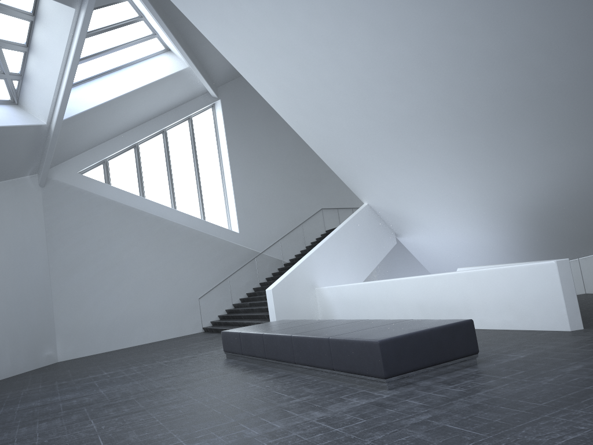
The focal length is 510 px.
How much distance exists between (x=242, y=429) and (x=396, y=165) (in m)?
10.2

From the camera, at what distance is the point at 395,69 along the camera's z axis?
1022 cm

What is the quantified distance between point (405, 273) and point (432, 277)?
14783mm

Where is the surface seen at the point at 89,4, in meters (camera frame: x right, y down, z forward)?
(-5.10, -5.36, 12.66)

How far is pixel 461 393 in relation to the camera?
206 inches

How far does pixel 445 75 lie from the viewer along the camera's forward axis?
9.50 m

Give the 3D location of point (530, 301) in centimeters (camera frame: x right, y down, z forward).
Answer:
(385, 129, 843)

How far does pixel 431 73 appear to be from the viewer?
31.8 ft

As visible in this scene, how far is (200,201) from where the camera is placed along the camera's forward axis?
21.2 meters

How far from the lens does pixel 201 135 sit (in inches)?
862

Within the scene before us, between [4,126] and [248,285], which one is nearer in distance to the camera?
[4,126]

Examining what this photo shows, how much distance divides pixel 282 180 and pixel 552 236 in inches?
523

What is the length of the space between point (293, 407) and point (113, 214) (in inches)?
554

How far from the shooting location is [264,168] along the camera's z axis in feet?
75.9

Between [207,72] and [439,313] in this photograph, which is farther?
[207,72]

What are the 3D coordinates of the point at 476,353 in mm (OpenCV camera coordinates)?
(2274, 1646, 6473)

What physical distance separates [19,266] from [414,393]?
13141 mm

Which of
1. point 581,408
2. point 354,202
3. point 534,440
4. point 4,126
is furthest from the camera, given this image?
point 354,202

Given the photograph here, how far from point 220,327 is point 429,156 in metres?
9.83

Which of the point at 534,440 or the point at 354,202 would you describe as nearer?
the point at 534,440

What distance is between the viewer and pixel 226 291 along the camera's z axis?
20583 millimetres

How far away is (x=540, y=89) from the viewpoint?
8.44m

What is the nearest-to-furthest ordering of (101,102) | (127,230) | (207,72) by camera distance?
(101,102)
(127,230)
(207,72)
